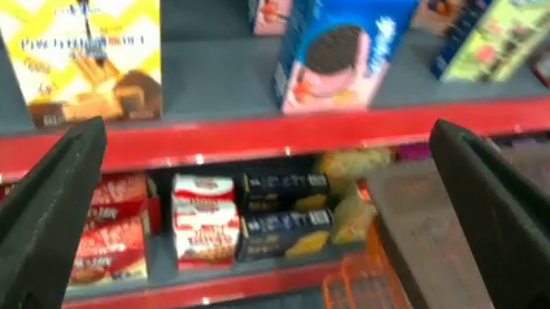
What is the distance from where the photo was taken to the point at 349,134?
467 millimetres

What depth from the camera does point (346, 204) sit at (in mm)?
747

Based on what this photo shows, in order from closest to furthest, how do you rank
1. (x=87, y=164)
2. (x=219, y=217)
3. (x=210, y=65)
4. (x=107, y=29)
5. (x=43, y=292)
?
(x=43, y=292)
(x=87, y=164)
(x=107, y=29)
(x=210, y=65)
(x=219, y=217)

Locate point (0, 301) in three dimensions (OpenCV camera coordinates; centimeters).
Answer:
(-4.3, 2.3, 6.4)

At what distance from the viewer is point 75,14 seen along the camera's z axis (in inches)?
11.23

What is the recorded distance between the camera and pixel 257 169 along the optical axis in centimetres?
75.9

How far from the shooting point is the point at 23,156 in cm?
36.3

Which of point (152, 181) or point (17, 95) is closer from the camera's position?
point (17, 95)

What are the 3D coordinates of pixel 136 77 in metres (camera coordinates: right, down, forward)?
(-0.117, -0.064, 0.345)

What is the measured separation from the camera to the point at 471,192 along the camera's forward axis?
10.6cm

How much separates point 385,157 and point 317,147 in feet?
1.074

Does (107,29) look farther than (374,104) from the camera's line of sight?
No

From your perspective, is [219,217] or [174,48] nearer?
[174,48]

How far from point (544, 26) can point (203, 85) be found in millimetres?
366

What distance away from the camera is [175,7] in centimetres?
51.1

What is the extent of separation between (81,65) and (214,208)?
0.385m

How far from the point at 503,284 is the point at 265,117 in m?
0.344

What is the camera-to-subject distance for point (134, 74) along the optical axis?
342mm

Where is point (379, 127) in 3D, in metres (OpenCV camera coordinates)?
(0.111, -0.029, 0.477)

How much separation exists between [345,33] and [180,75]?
0.176m

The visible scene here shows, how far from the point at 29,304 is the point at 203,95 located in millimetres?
367

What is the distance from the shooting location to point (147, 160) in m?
0.404

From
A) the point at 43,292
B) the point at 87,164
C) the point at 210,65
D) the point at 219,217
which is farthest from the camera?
the point at 219,217
